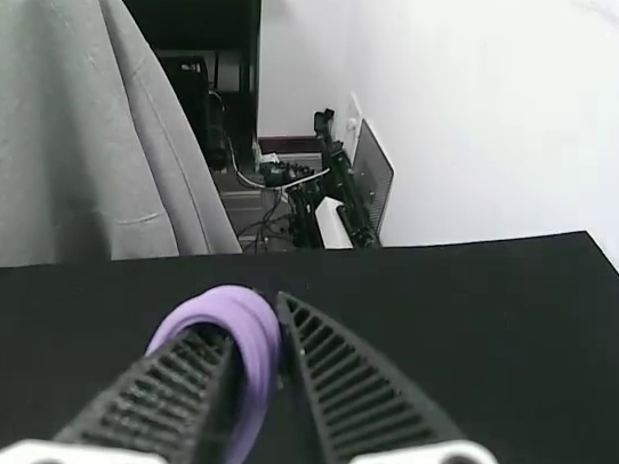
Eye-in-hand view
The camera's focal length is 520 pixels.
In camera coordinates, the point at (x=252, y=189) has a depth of 178 cm.
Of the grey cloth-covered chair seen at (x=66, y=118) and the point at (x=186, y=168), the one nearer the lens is the grey cloth-covered chair seen at (x=66, y=118).
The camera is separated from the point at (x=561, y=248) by 61 cm.
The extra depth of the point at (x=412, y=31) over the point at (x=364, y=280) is 59 cm.
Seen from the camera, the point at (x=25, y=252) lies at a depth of 69 cm.
